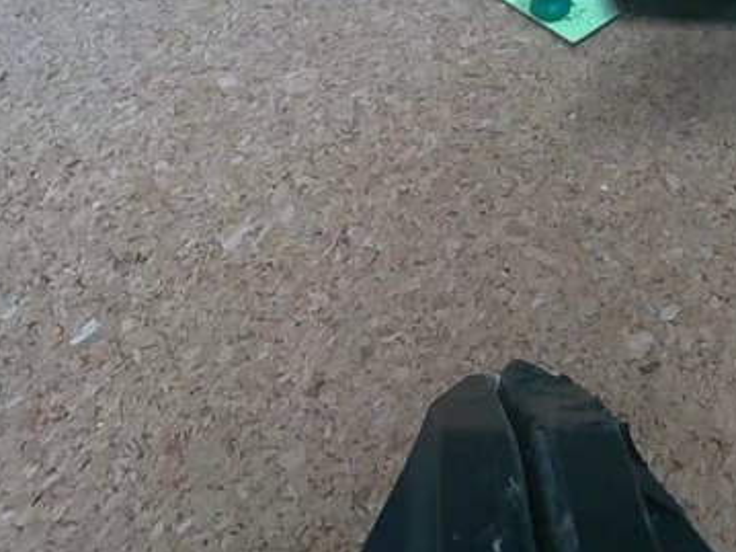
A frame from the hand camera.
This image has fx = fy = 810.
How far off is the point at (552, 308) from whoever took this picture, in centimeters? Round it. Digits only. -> 11
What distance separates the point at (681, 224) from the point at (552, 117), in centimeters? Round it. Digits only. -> 3
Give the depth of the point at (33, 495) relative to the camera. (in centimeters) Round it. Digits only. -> 11
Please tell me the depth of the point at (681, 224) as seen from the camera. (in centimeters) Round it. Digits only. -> 12
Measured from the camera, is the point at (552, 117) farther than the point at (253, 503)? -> Yes.
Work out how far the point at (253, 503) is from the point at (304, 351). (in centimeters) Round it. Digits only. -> 2
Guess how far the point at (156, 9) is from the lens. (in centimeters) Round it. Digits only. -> 16
